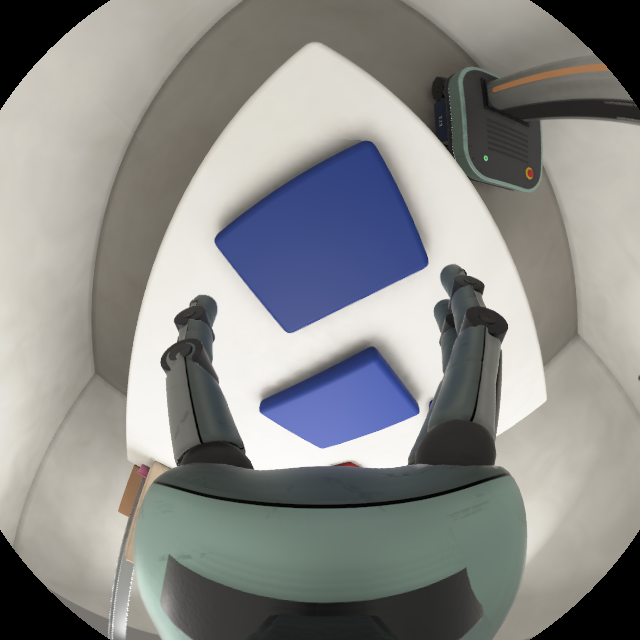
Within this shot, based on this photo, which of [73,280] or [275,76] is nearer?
[275,76]

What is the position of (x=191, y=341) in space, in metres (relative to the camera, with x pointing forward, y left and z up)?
(0.086, 0.054, -0.009)

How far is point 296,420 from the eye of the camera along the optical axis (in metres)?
0.36

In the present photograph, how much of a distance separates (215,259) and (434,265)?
24.8 centimetres

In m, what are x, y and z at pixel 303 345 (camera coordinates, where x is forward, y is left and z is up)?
(0.303, 0.022, -0.034)

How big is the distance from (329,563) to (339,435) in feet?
1.36

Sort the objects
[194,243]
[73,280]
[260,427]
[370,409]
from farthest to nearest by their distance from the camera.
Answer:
[73,280], [260,427], [370,409], [194,243]

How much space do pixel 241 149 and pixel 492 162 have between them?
832 mm

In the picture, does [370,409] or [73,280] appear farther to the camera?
[73,280]

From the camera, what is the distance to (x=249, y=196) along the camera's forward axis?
0.20m

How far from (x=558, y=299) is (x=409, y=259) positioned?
186.5cm

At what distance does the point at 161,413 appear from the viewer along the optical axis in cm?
44.5

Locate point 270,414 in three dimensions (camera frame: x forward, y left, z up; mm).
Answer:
(350, 81, -154)

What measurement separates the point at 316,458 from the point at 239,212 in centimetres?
56.8

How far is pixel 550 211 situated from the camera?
73.2cm

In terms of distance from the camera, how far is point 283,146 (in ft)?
0.56

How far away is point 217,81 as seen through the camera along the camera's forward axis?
516 mm

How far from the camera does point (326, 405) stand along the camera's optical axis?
12.99 inches

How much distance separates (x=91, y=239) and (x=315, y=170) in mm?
1507

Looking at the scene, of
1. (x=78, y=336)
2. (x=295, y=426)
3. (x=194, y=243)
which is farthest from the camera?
(x=78, y=336)

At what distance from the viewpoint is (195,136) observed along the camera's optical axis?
0.66m

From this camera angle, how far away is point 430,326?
0.926ft

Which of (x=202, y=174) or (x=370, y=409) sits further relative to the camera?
(x=370, y=409)
